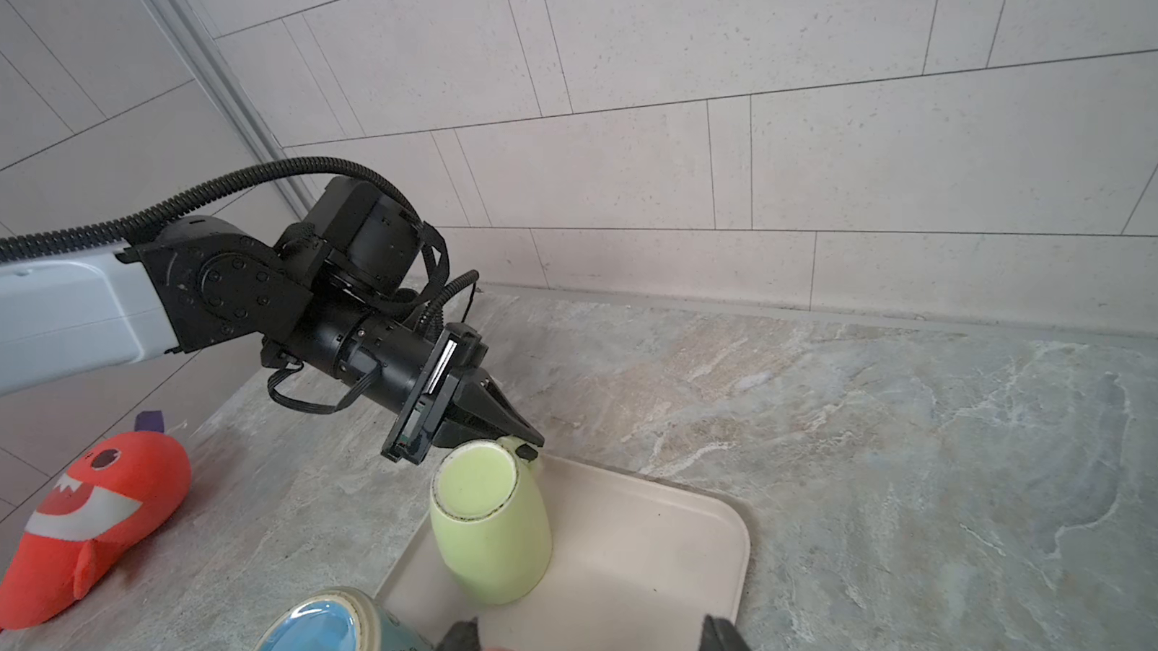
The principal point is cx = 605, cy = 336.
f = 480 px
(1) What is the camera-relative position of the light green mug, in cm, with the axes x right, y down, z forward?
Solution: (-6.9, 10.3, 33.2)
